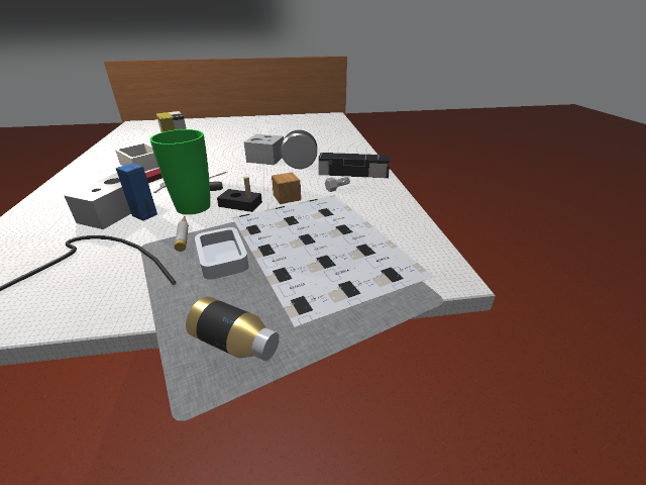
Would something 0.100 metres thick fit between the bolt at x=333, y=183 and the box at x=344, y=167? No
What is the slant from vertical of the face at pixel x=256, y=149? Around 1°
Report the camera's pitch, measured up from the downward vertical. Around 57°
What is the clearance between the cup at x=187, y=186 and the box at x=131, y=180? Around 0.023 metres
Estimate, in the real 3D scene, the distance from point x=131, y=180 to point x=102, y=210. Around 0.074 metres
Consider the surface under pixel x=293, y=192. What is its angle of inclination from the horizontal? Around 90°
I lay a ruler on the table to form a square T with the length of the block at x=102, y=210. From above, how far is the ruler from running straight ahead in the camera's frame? Around 70°
